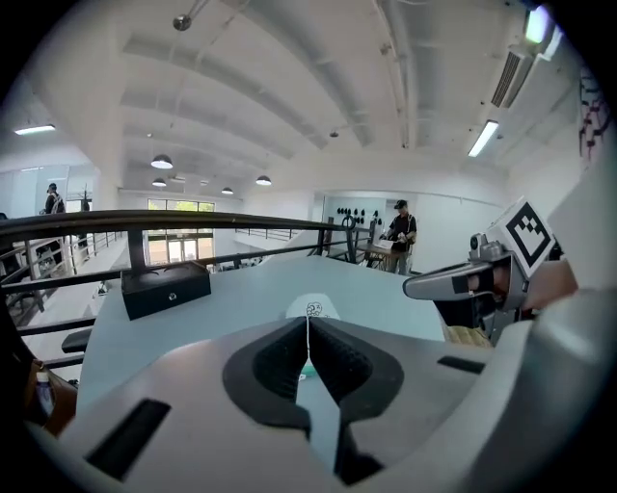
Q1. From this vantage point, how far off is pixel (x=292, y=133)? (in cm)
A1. about 355.6 cm

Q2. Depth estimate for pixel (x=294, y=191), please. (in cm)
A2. about 527.3 cm

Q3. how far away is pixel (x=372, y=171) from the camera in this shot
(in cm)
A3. about 379.7 cm

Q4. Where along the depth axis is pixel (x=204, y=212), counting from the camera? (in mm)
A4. about 572 mm

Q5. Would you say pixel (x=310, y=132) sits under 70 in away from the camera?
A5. no

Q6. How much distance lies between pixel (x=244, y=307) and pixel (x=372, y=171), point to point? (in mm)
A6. about 4648 mm

